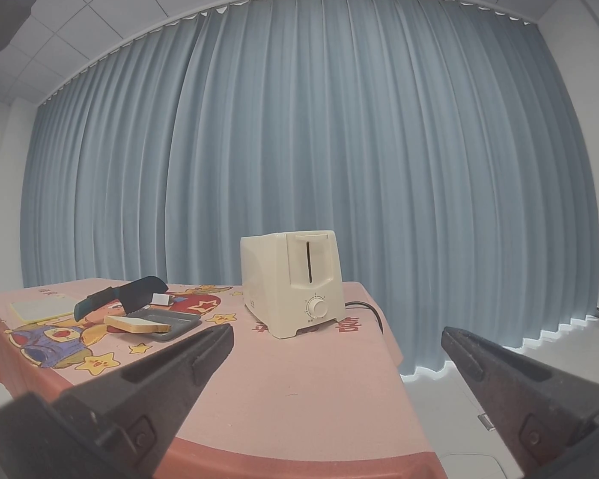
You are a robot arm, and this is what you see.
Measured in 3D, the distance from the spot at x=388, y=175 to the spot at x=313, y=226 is 49.9 cm.
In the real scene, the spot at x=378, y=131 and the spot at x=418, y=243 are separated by 67.7 cm, point to point.
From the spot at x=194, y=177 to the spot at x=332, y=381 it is 139.2 cm.
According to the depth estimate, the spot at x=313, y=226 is 120.9 cm from the camera.
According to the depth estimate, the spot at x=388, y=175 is 111.5 cm from the camera.
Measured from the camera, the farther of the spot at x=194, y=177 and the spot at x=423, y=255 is the spot at x=194, y=177.
